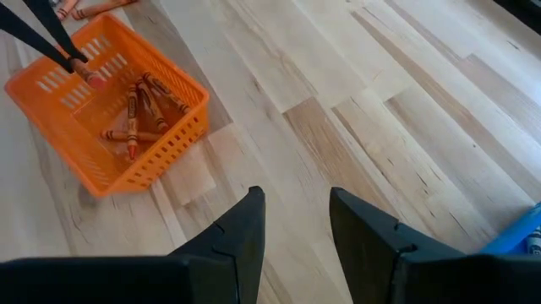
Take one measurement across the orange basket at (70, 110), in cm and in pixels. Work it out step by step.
Real size ≈ 11.2 cm
Edges: (57, 150), (167, 59)
Apparent size = √((167 − 57)² + (150 − 59)²) = 143 px
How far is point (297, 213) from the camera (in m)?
0.24
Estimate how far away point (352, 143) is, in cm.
25.6
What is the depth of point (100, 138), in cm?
26.9
